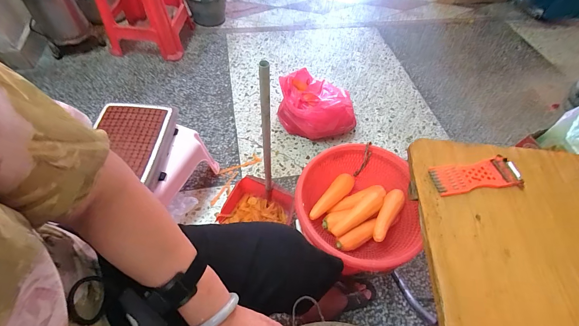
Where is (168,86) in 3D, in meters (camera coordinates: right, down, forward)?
(-0.635, -0.405, 1.422)

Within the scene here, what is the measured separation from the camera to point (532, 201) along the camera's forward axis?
493 millimetres

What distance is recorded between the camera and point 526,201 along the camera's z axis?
1.608 ft

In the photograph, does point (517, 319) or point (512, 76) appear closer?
point (517, 319)

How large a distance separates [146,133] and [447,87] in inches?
62.65

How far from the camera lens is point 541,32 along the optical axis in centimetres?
201.6

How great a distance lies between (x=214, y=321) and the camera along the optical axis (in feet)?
1.136

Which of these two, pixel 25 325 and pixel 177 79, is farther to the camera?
pixel 177 79

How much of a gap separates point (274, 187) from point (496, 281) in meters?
0.702

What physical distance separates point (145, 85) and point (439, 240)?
59.10 inches

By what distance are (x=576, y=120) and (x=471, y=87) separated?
63.4 centimetres

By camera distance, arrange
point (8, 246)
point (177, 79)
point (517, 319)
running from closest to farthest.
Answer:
point (8, 246) < point (517, 319) < point (177, 79)

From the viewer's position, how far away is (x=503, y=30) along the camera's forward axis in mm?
2036

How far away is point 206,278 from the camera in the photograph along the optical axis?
368mm

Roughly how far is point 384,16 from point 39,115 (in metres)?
2.312

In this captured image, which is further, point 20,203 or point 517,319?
point 517,319

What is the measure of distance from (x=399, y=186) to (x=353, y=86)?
890mm

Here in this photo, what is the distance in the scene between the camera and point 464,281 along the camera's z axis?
41.1cm

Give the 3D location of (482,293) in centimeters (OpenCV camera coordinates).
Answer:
(28.7, 19.5, 40.3)

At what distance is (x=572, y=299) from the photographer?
1.339 feet

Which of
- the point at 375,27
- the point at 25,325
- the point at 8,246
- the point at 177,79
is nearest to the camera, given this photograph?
the point at 8,246

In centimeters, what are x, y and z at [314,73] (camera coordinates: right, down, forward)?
(14.9, -52.0, 157.8)

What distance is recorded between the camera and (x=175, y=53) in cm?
154.2
